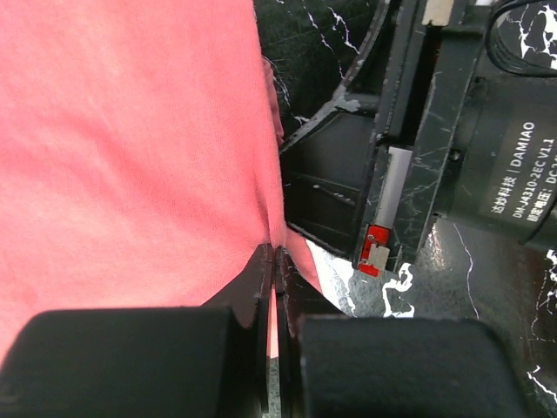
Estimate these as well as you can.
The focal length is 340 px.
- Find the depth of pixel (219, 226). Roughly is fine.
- Pixel (219, 226) sits 17 cm from the camera.
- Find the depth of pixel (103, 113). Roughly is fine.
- Pixel (103, 113) sits 17 cm from the camera.
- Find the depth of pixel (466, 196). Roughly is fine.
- Pixel (466, 196) sits 11 cm from the camera.
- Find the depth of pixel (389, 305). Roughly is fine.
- Pixel (389, 305) sits 23 cm from the camera.
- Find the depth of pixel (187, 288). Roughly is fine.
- Pixel (187, 288) sits 18 cm from the camera.
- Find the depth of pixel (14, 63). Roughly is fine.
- Pixel (14, 63) sits 16 cm from the camera.
